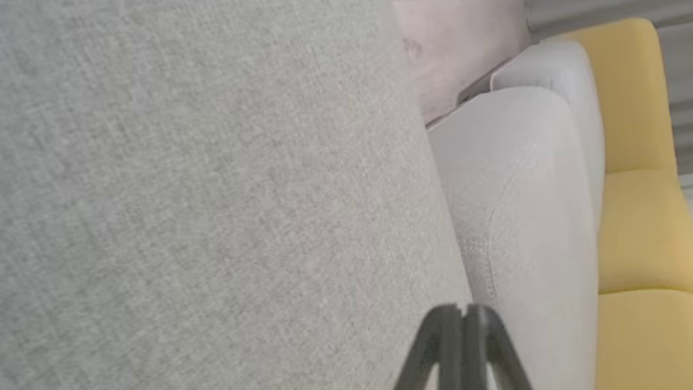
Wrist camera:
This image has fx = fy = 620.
### distance camera the spot at (212,65)
0.19 meters or so.

### How far into the scene is the spot at (574,47), counting from the camera?
It's roughly 2.37 meters from the lens.

### Who's closer to the camera, the spot at (545,93) or the spot at (98,117)?
That would be the spot at (98,117).

### The spot at (692,94) and the spot at (621,122): which of them is farther from the lens?
Probably the spot at (692,94).

### Please determine how far apart the spot at (621,122) and the spot at (574,47) are.
It comes to 0.51 meters.

### What's the camera depth reading for the spot at (640,297)?
About 1.57 meters.

